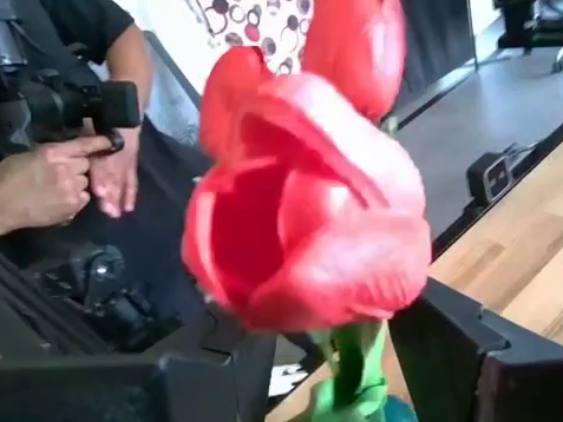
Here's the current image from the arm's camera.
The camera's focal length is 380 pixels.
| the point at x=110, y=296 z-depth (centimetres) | 50 |
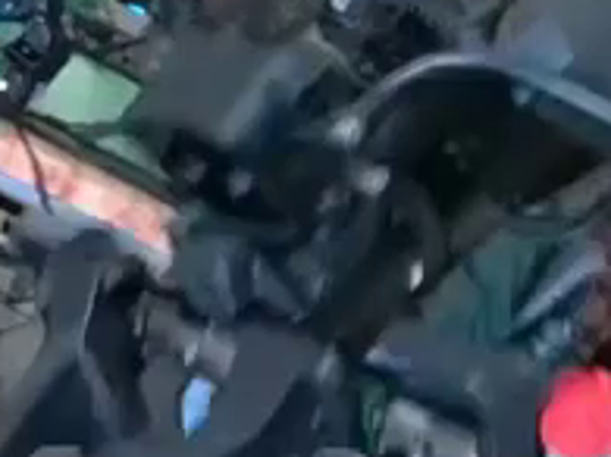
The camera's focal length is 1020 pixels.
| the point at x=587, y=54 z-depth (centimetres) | 28 |
